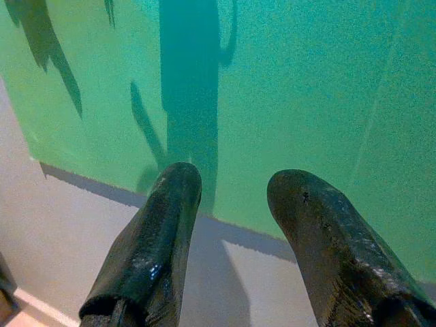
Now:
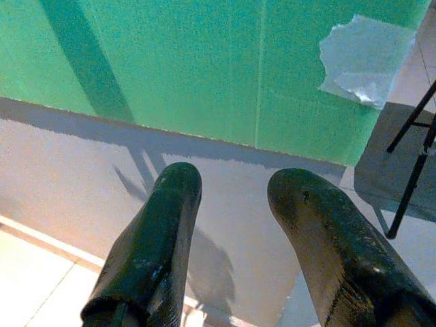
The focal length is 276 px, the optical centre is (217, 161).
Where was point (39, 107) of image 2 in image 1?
hidden
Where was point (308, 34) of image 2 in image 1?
out of view
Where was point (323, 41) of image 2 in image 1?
out of view
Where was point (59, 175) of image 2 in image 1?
hidden
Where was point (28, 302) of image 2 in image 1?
out of view
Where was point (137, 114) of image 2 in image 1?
hidden
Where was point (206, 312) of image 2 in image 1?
out of view
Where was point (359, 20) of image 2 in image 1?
out of view
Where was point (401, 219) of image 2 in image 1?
out of view
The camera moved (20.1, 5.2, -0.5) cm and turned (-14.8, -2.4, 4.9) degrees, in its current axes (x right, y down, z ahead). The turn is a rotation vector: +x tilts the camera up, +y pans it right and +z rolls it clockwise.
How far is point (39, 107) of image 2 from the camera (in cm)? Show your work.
Same point in image 1: hidden, so can't triangulate
Depth by eye ≈ 32.8 cm
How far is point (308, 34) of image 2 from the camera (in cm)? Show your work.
Same point in image 1: out of view, so can't triangulate
Depth by eye ≈ 15.4 cm
